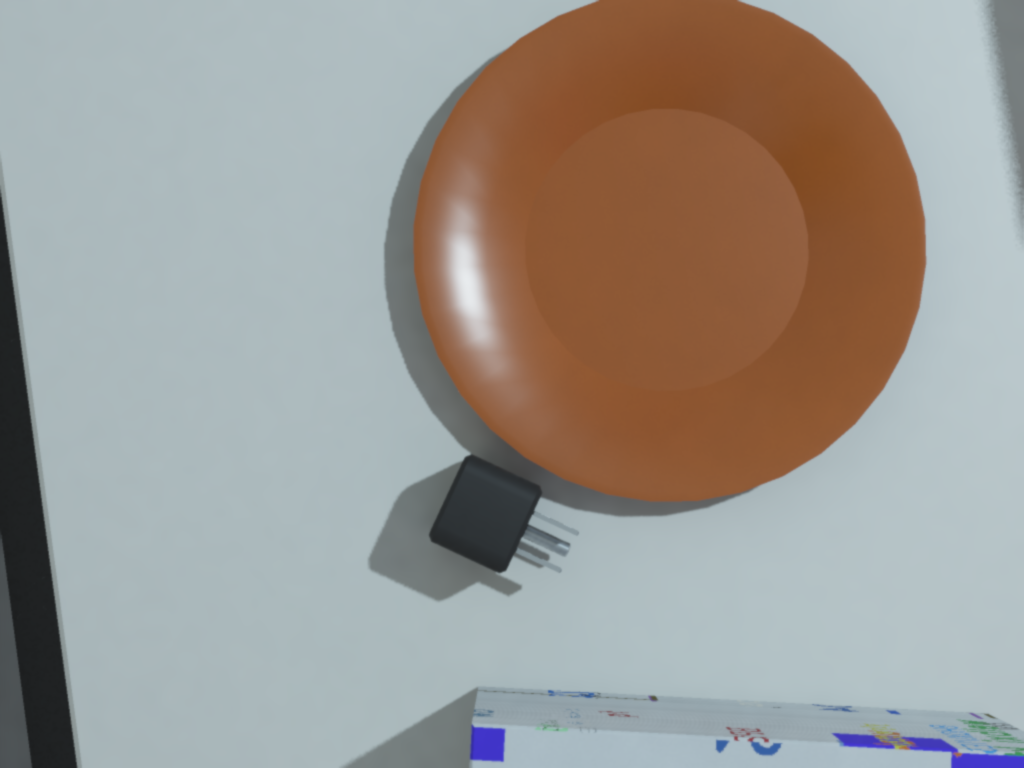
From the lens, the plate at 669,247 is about 63.0 cm away.
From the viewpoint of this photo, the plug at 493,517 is 59.4 cm away.
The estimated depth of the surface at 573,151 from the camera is 63.2 cm.
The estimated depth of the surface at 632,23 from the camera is 62.3 cm.
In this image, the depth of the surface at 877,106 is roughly 62.0 cm.
